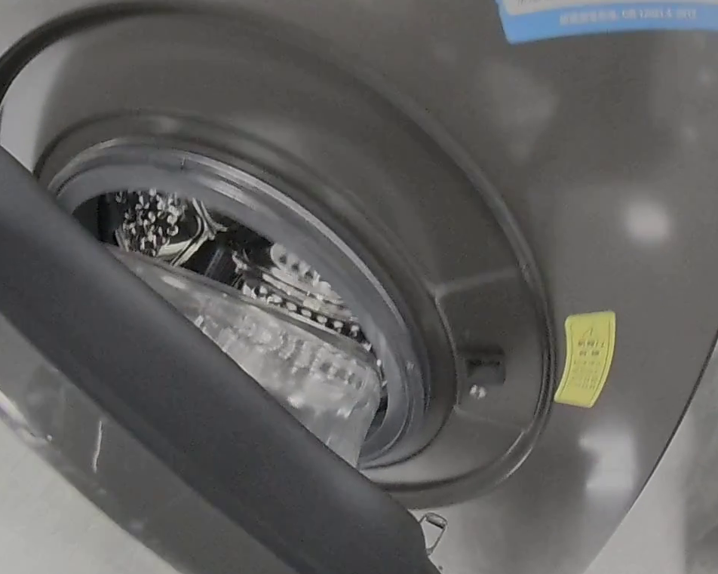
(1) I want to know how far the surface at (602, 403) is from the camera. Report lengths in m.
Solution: approximately 0.175 meters
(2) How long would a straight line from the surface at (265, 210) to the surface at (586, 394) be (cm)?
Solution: approximately 16.8 centimeters
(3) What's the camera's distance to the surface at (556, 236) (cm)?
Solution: approximately 13.8 centimeters
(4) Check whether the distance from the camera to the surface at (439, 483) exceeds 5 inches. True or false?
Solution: true
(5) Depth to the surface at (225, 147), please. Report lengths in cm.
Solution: approximately 16.7 centimeters
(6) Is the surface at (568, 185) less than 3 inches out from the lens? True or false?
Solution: false
